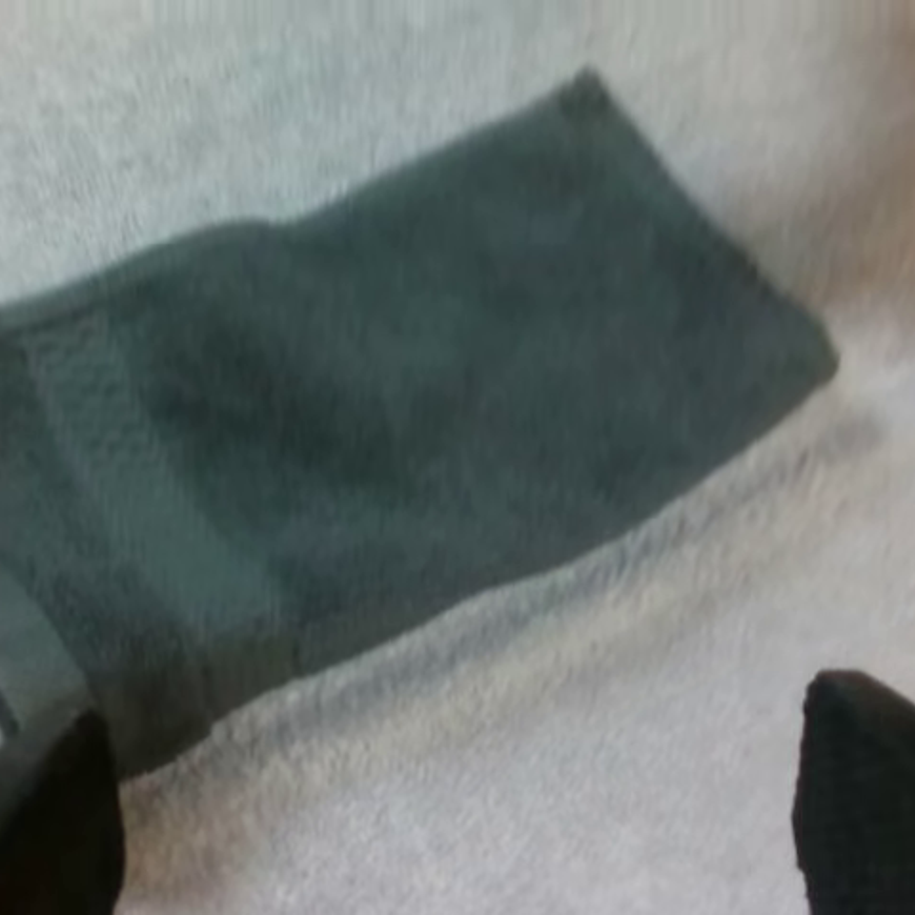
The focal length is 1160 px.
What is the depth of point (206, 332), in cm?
34.6
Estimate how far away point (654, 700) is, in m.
0.37
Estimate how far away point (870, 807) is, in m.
0.09
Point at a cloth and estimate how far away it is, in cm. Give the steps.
Location: (182, 477)
Edges: (258, 223), (448, 605)
Apparent span = sqrt((448 - 258)^2 + (605 - 223)^2) = 427 px
True span ≈ 13.1 cm
Distance from the camera = focal length * true span / apparent span = 1160 * 13.1 / 427 = 35.6 cm
